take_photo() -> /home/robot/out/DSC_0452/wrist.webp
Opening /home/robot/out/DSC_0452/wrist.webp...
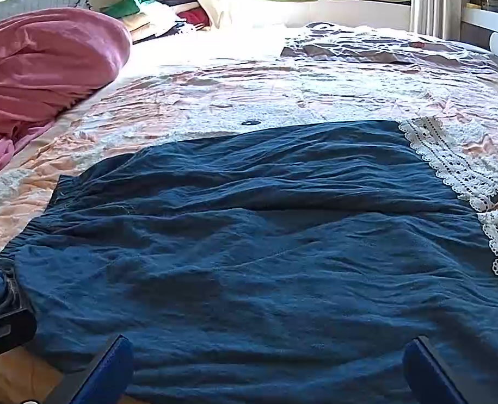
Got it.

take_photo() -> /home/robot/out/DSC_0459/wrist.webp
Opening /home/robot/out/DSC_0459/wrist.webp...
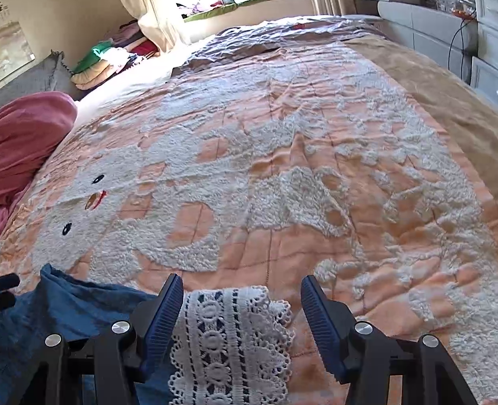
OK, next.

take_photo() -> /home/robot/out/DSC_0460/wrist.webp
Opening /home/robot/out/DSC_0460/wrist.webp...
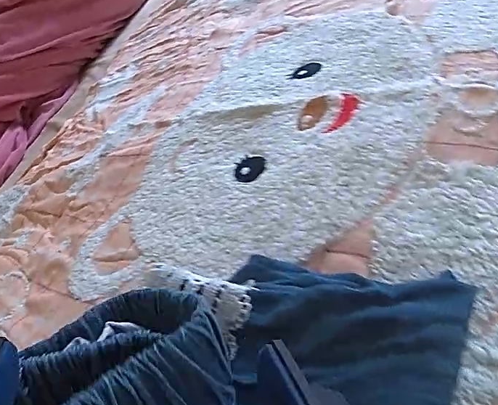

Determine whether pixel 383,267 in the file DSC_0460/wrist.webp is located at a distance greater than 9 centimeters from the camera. yes
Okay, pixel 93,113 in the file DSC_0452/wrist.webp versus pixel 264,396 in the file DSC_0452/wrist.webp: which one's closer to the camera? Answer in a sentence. Between pixel 93,113 in the file DSC_0452/wrist.webp and pixel 264,396 in the file DSC_0452/wrist.webp, the lens is nearest to pixel 264,396 in the file DSC_0452/wrist.webp.
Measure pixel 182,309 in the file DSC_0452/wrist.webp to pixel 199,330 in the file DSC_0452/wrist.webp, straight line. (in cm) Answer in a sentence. A straight line from pixel 182,309 in the file DSC_0452/wrist.webp to pixel 199,330 in the file DSC_0452/wrist.webp would be 2.2 centimeters long.
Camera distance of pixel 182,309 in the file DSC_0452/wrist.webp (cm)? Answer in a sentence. The distance between the lens and pixel 182,309 in the file DSC_0452/wrist.webp is 21.0 centimeters.
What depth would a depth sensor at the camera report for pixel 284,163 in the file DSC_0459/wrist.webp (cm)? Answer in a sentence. Seen from the camera, pixel 284,163 in the file DSC_0459/wrist.webp lies at a depth of 25.0 centimeters.
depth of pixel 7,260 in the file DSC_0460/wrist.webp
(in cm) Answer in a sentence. Seen from the camera, pixel 7,260 in the file DSC_0460/wrist.webp lies at a depth of 42.1 centimeters.
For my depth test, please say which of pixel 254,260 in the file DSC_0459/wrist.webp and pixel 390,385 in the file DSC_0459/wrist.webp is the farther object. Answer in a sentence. Depth comparison of pixel 254,260 in the file DSC_0459/wrist.webp and pixel 390,385 in the file DSC_0459/wrist.webp: the farther is pixel 254,260 in the file DSC_0459/wrist.webp.
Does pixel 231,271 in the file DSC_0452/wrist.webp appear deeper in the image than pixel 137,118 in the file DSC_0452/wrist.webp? no
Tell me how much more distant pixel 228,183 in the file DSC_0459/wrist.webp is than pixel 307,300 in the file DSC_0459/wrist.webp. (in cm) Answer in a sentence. The difference in camera distance, pixel 228,183 in the file DSC_0459/wrist.webp minus pixel 307,300 in the file DSC_0459/wrist.webp, is 15.9 centimeters.
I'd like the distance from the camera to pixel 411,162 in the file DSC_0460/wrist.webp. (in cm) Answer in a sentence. From where the picture was taken, pixel 411,162 in the file DSC_0460/wrist.webp is about 24.0 centimeters away.
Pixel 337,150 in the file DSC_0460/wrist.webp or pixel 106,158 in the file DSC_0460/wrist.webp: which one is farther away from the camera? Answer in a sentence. Of pixel 337,150 in the file DSC_0460/wrist.webp and pixel 106,158 in the file DSC_0460/wrist.webp, the one with the larger depth is pixel 106,158 in the file DSC_0460/wrist.webp.
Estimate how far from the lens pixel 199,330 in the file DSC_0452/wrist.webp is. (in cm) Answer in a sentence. Relative to the camera, pixel 199,330 in the file DSC_0452/wrist.webp sits at a depth of 19.4 centimeters.
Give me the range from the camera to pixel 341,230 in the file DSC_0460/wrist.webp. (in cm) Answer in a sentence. Seen from the camera, pixel 341,230 in the file DSC_0460/wrist.webp lies at a depth of 23.4 centimeters.
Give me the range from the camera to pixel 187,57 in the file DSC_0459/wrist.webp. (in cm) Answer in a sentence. The distance between the camera and pixel 187,57 in the file DSC_0459/wrist.webp comes out to 94.5 centimeters.
